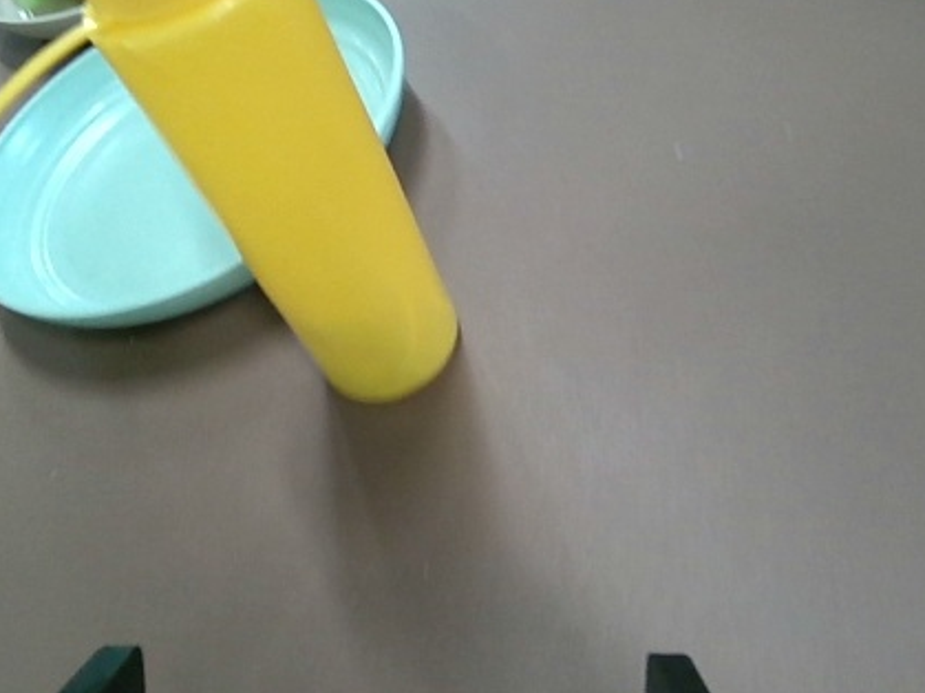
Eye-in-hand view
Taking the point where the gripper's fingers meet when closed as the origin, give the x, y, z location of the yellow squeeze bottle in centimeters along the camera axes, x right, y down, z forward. -3.8, -12.6, 0.1
